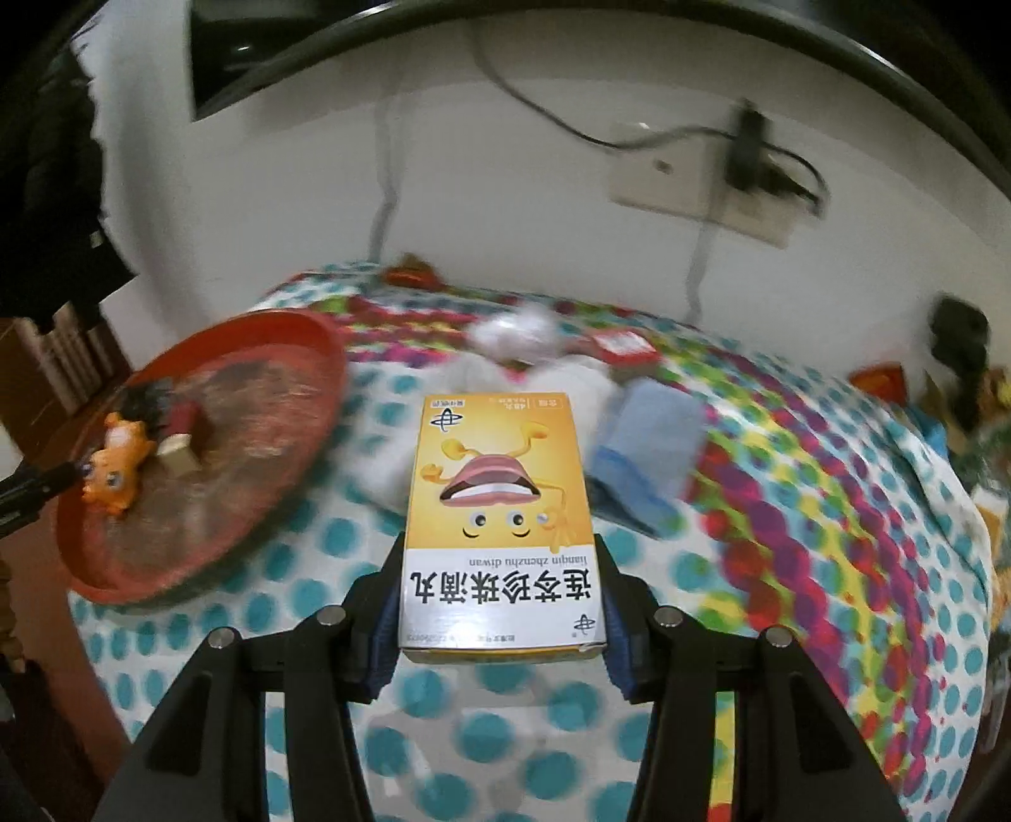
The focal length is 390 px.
**Question:** Which has the larger depth value, the blue cloth located at (644, 458) or the red tray located at (265, 375)?
(A) the blue cloth (B) the red tray
**Answer:** (B) the red tray

**Question:** From the camera, how far is the yellow box located at (500, 560)?
(A) 16.5 cm (B) 9.6 cm (C) 5.6 cm
**Answer:** (B) 9.6 cm

**Question:** How wide is the yellow box located at (500, 560), for grasping purposes?
(A) 5.0 cm (B) 3.6 cm
**Answer:** (A) 5.0 cm

